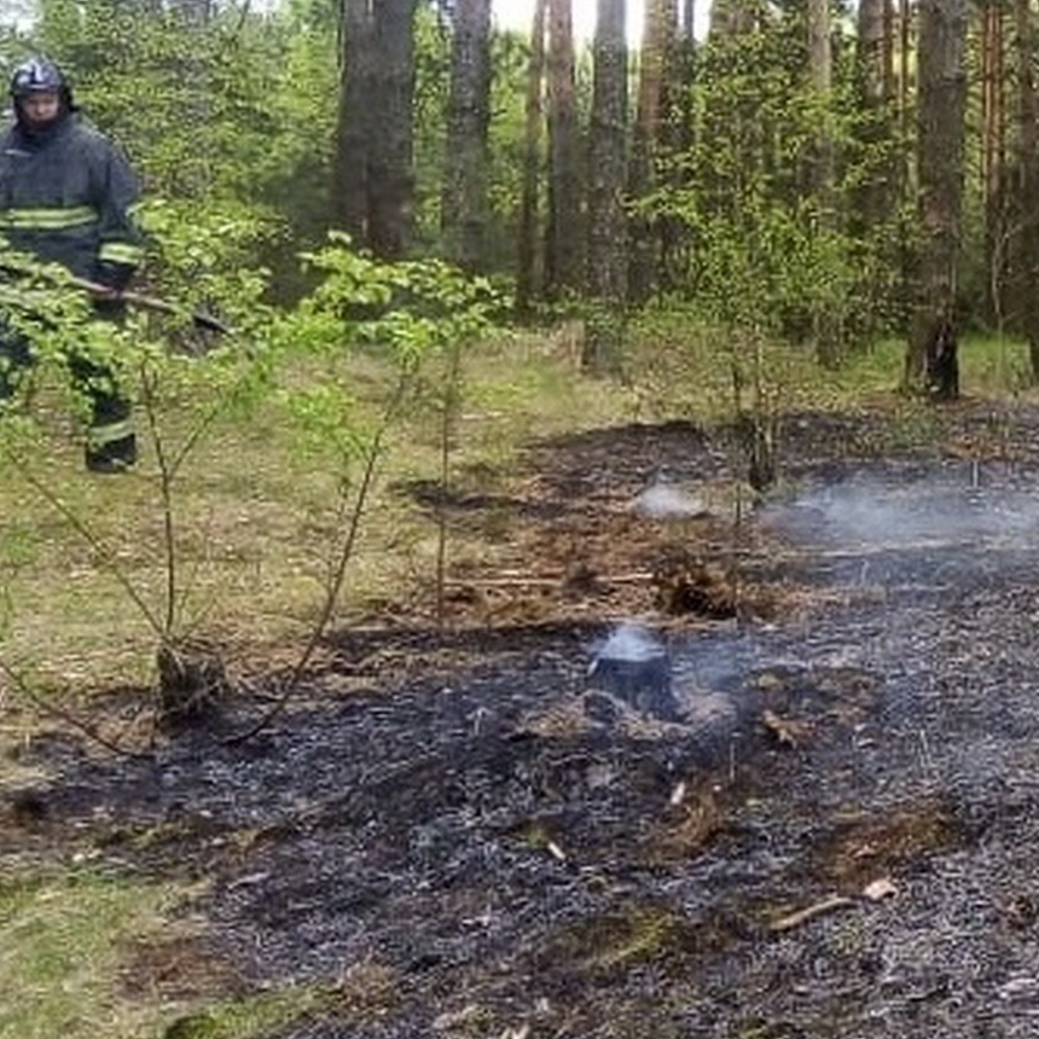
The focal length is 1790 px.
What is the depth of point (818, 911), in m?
3.604
